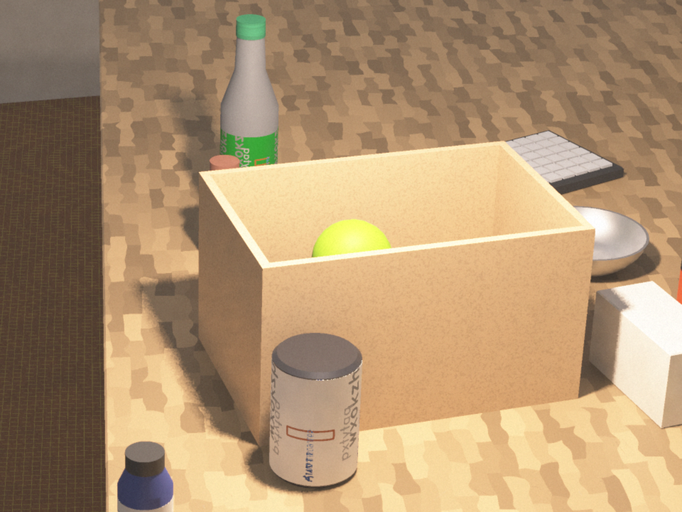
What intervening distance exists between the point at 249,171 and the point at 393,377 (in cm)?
23.8

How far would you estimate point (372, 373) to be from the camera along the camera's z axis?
1.62 meters

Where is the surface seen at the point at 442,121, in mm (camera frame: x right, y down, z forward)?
(123, -162, 2291)

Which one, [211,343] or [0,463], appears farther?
[0,463]

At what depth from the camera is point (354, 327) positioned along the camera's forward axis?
159.6cm

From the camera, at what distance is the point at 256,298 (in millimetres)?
1572

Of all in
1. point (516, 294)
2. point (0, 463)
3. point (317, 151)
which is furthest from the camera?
point (0, 463)

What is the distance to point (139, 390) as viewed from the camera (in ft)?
5.56

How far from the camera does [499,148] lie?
1.79 m

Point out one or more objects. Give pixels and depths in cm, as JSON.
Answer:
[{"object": "bottle", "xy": [145, 480], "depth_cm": 142.0}]

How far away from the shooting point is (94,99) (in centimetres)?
461.2

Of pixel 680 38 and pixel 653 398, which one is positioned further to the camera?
pixel 680 38

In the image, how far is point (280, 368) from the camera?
60.01 inches

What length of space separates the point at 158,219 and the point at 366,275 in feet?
1.61

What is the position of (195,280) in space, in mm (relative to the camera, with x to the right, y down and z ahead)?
(-145, 24, 1891)

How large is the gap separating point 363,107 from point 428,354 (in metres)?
0.74

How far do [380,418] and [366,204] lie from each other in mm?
228

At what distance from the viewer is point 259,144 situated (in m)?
1.94
